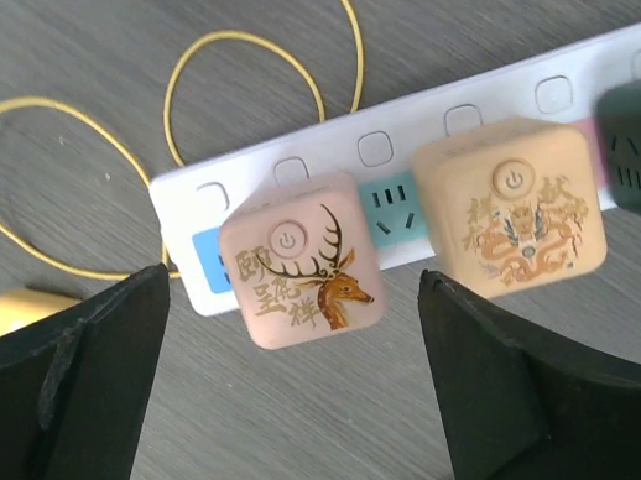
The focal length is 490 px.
Q1. If this photo were rotated a quarter turn counterclockwise, would the deer cube plug at column 296, row 257 end up below or above the dragon cube plug at column 510, row 204?
A1. below

Q2. From the camera's view, does putting your hand on the right side of the white power strip at column 323, row 155 and pushing move the white power strip at column 323, row 155 toward the dragon cube plug at column 510, row 204?
A2. no

